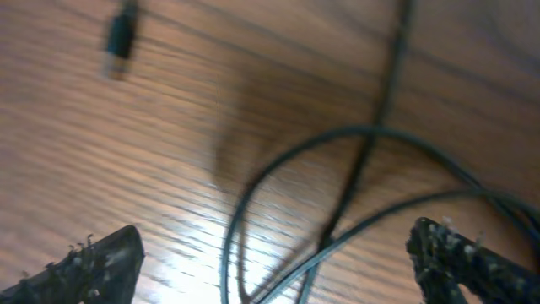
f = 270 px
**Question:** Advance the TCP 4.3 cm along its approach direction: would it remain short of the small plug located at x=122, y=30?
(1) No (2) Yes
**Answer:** (2)

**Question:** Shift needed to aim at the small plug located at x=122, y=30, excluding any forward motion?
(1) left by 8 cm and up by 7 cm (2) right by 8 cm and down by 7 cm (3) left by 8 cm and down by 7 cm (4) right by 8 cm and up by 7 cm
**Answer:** (1)

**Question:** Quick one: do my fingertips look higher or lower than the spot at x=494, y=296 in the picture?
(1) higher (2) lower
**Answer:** (1)

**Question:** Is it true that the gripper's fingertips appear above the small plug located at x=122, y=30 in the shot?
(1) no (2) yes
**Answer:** (1)

